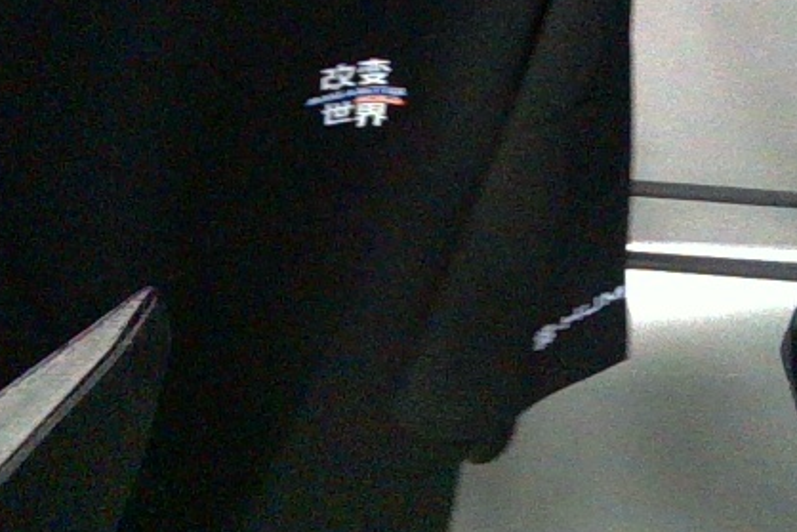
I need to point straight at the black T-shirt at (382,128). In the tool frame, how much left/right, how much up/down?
Left 1.8 cm, then down 9.5 cm
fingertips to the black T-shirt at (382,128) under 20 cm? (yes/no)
No
